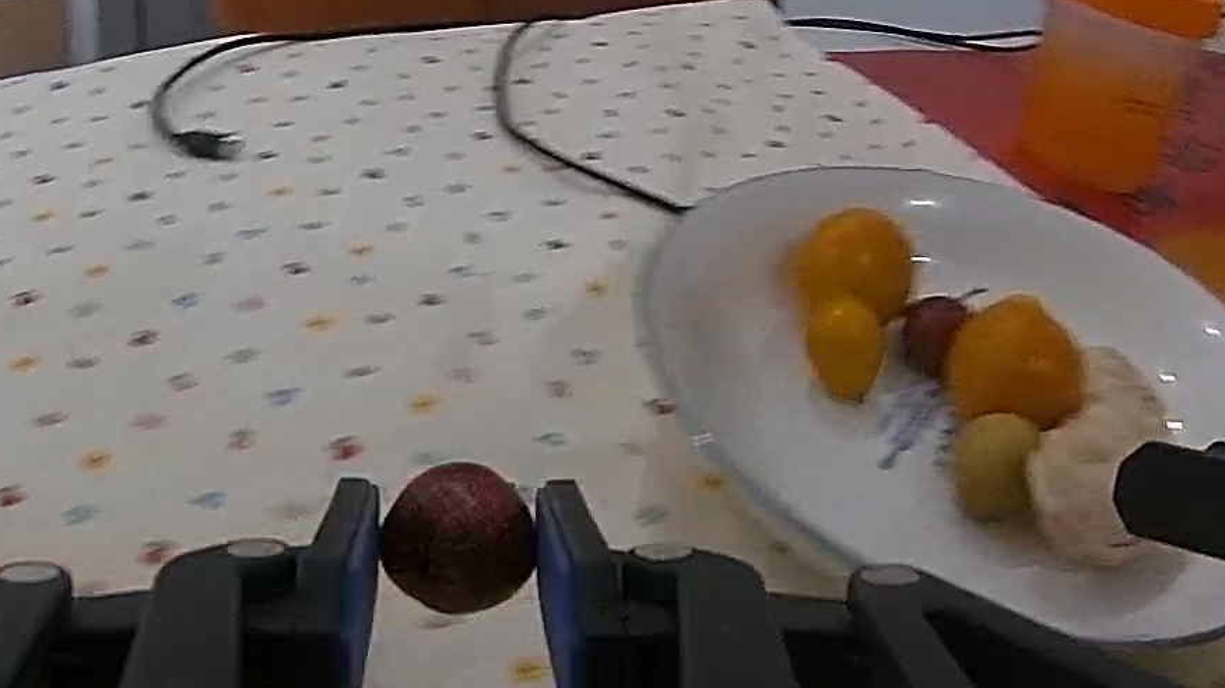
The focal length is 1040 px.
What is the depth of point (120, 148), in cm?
40.9
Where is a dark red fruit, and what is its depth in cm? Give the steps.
Pixel: (455, 533)
Edges: (420, 601), (503, 478)
Apparent size = sqrt((503 - 420)^2 + (601 - 478)^2) = 148 px
Real size ≈ 2.0 cm
Distance = focal length * real size / apparent size = 1040 * 2.0 / 148 = 14.1 cm
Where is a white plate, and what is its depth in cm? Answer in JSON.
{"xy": [850, 483], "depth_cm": 25.5}
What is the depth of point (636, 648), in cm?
9.8
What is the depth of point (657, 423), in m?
0.280
